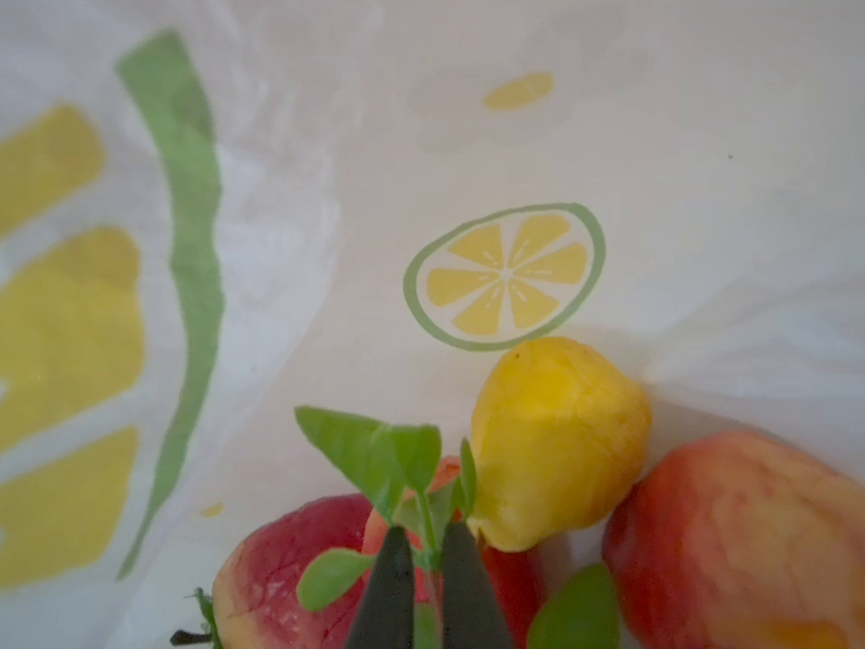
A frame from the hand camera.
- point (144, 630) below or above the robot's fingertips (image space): Below
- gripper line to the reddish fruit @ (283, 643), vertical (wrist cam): Down by 0.099 metres
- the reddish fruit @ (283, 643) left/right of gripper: Left
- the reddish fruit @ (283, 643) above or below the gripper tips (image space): Below
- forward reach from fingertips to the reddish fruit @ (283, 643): 0.039 metres
